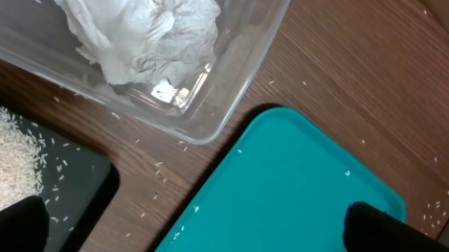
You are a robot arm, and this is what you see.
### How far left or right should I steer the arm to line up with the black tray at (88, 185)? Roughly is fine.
5 inches to the left.

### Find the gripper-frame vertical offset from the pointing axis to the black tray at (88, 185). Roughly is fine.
6 inches down.

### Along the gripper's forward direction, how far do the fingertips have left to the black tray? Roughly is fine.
Approximately 8 inches.

